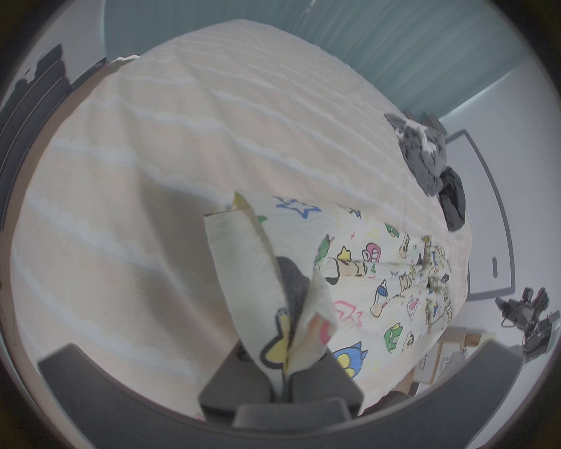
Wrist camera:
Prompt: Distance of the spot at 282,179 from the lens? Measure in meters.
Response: 0.159m

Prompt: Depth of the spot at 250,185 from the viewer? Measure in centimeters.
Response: 14.2cm

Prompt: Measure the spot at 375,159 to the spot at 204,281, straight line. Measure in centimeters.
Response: 35.7cm

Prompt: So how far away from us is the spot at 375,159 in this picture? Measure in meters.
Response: 0.271m

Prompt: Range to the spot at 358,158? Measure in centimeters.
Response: 23.9cm

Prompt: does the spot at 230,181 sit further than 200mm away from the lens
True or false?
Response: False

